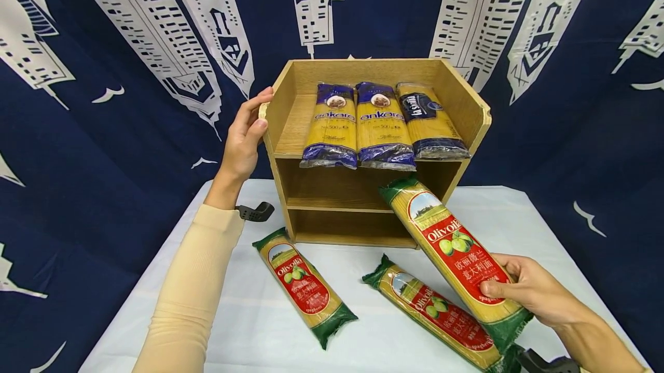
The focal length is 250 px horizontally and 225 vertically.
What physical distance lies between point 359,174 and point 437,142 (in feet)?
0.817

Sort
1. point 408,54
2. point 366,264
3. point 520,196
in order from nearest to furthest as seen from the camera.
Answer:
point 408,54
point 366,264
point 520,196

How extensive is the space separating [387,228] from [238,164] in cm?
43.0

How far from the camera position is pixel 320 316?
47.6 cm

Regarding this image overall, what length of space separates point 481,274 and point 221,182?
0.410 m

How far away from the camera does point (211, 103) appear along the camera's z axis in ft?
1.998

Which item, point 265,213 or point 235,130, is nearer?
point 235,130

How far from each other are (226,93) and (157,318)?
49.9 cm

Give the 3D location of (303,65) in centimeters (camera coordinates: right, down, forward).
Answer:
(-4.6, -28.7, 52.5)

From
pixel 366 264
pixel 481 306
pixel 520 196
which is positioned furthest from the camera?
pixel 520 196

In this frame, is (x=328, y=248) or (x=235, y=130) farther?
(x=328, y=248)

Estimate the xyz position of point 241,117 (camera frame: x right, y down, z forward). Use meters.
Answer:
(-0.124, -0.114, 0.365)

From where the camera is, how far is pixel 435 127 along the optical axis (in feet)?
1.289

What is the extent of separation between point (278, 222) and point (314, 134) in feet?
1.201

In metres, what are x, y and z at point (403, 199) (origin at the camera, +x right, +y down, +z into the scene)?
(0.126, 0.023, 0.400)

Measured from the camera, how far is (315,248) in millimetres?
619

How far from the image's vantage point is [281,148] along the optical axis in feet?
1.359

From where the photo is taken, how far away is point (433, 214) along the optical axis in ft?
1.267

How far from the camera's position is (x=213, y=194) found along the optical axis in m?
0.369

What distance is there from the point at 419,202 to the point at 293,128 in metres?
0.264

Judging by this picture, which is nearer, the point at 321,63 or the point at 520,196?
the point at 321,63

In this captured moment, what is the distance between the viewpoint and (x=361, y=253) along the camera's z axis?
23.68 inches

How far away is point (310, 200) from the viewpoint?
0.521 metres
